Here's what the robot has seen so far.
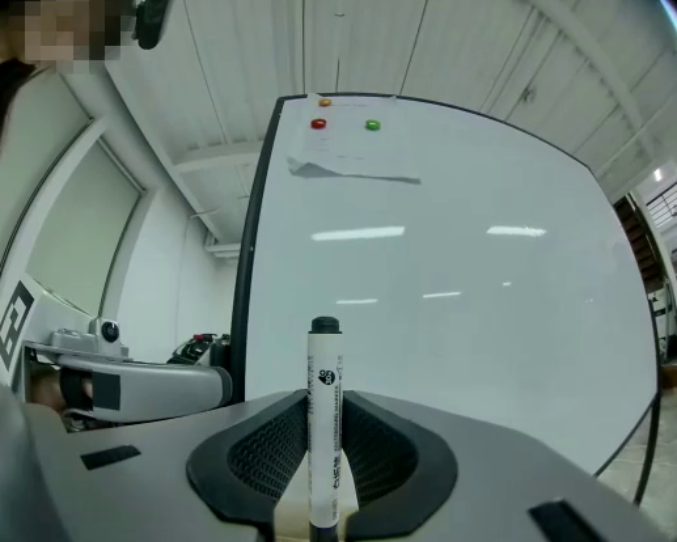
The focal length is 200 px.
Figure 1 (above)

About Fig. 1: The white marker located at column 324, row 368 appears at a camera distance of 0.09 metres.
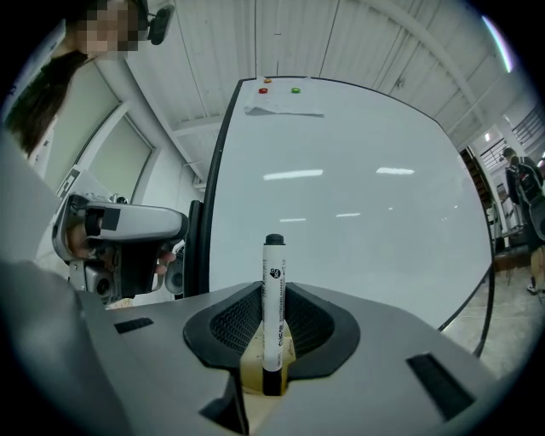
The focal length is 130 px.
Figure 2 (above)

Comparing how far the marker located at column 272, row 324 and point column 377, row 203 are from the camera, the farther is point column 377, row 203.
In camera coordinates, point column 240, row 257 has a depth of 0.19 metres.
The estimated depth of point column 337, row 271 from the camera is 0.19 metres.
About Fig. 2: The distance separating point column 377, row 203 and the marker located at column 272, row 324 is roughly 0.27 metres.
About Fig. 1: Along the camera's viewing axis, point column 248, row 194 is 1.96 metres out.
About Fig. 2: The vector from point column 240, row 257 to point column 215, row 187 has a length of 0.13 metres.
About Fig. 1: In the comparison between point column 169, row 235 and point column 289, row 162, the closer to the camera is point column 289, row 162.
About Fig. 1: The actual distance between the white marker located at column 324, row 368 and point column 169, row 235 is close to 2.28 metres.
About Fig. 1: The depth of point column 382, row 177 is 0.28 metres.
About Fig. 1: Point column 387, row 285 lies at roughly 0.22 metres from the camera.
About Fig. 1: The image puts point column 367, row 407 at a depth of 0.08 metres.
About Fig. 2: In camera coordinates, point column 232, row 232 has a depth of 0.20 metres.
